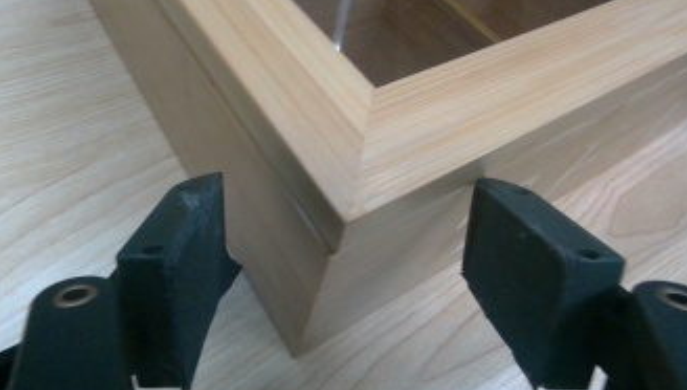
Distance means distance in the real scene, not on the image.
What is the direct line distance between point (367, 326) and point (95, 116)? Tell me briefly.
Between point (367, 326) and point (95, 116), the distance is 14.0 centimeters.
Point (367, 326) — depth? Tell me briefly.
Point (367, 326) has a depth from the camera of 15.5 centimeters.
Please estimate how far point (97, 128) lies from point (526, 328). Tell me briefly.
The 3D distance between point (97, 128) and point (526, 328) comes to 17.5 centimeters.
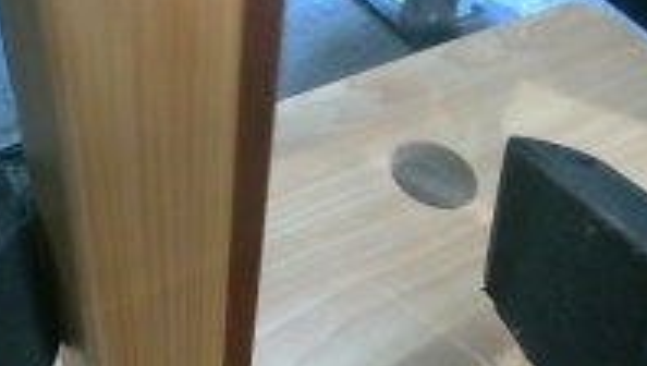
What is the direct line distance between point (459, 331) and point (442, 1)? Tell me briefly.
Between point (459, 331) and point (442, 1), the distance is 127.5 centimeters.
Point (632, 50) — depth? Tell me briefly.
Point (632, 50) has a depth from the camera of 54.1 centimeters.
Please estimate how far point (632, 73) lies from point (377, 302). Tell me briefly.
The 3D distance between point (632, 73) and point (377, 302) comes to 28.9 centimeters.
